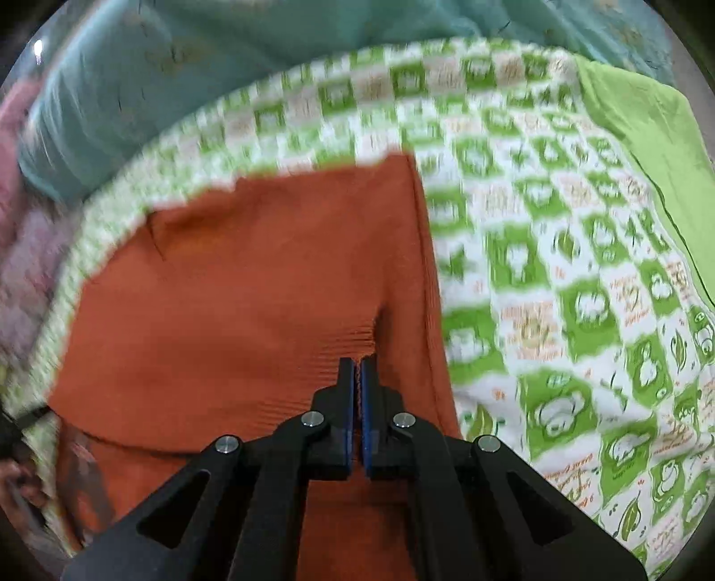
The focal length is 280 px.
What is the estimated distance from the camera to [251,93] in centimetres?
24.2

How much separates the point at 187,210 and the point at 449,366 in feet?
0.883

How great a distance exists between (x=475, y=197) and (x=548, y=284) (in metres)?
0.077

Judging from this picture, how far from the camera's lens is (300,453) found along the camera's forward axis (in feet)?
0.203

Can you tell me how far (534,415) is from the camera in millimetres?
98

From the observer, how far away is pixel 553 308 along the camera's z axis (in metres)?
0.122

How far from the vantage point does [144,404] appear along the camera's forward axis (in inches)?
5.69

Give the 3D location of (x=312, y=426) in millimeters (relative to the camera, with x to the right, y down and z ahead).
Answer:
(-12, 37, 73)

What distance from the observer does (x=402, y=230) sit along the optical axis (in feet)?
0.502

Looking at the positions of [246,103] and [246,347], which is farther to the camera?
[246,103]

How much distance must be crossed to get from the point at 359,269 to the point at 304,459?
12.1 centimetres

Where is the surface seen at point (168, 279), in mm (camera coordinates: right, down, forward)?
(-176, -17, 217)

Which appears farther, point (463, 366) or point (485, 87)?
point (485, 87)

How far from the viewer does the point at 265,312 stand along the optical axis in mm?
170

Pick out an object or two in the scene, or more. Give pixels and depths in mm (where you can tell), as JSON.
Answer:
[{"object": "plain green cloth", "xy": [639, 133]}, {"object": "garment", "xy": [251, 285], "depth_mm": 187}, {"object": "pink quilt", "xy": [18, 143]}]

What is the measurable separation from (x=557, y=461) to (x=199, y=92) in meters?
0.488

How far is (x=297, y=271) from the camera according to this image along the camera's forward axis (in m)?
0.184

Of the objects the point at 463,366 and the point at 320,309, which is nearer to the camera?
the point at 463,366
